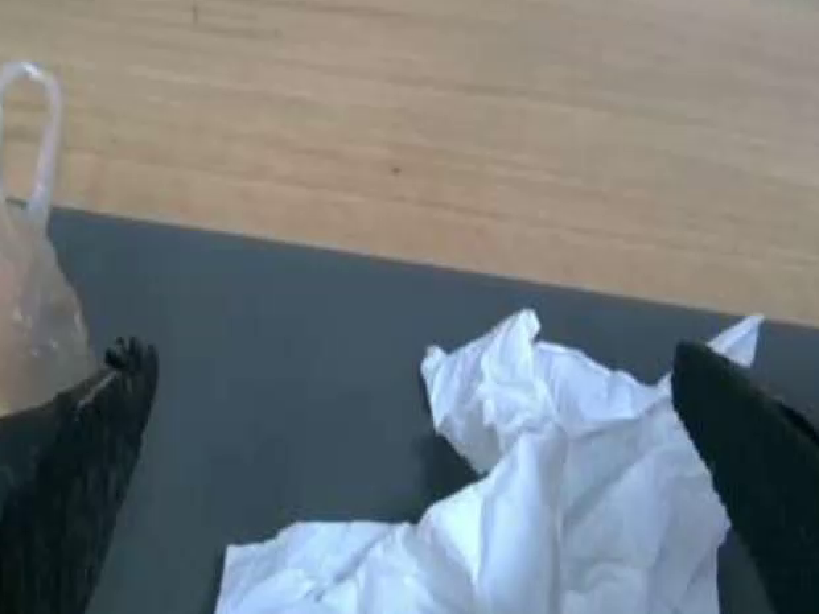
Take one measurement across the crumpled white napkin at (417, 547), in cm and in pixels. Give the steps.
True size ≈ 12.0 cm
Edges: (227, 547), (719, 547)
Size in the image = 719 - 227 = 492 px
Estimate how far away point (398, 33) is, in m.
0.30
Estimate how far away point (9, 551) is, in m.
0.08
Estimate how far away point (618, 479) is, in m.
0.15
